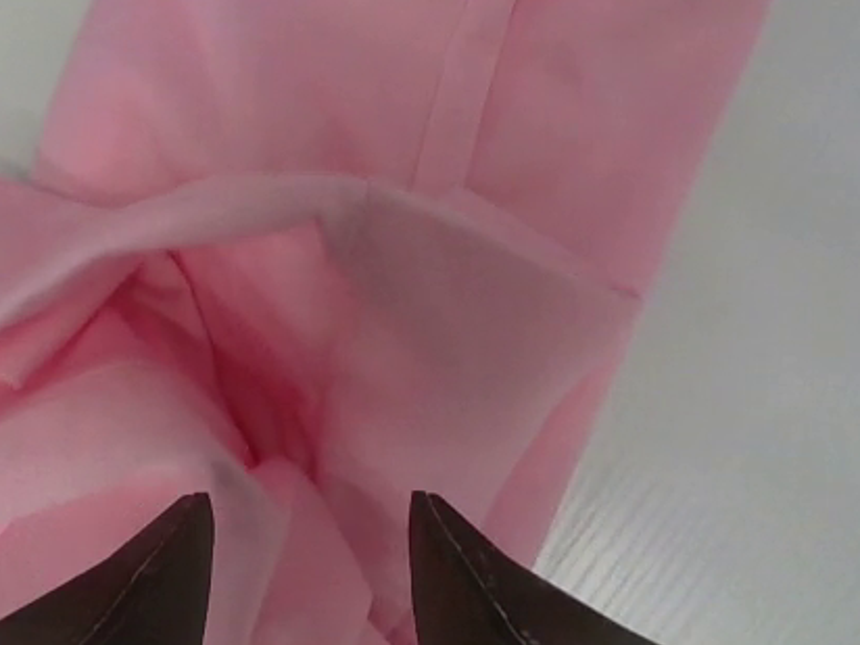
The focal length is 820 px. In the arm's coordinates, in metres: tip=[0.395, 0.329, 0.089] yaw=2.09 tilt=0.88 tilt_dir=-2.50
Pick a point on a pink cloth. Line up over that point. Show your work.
Pink cloth: at (401, 332)
Spot straight below the gripper: (331, 494)
Offset right in the picture ≈ 0.017 m
Offset up in the picture ≈ 0.035 m
Picture right, in the arm's axes = (cos(yaw), sin(yaw)) = (cos(2.09), sin(2.09)) = (-0.496, 0.868)
Picture up, in the arm's axes = (-sin(yaw), cos(yaw)) = (-0.868, -0.496)
Move = offset right × picture right + offset up × picture up = 0.017 × (-0.496, 0.868) + 0.035 × (-0.868, -0.496) = (-0.039, -0.003) m
Goal = tip + move = (0.395, 0.329) + (-0.039, -0.003) = (0.356, 0.326) m
Distance to move = √((-0.039)² + (-0.003)²) = 0.039 m
Lined up before the move (within 0.02 m)? 0.039 ≥ 0.02, so no
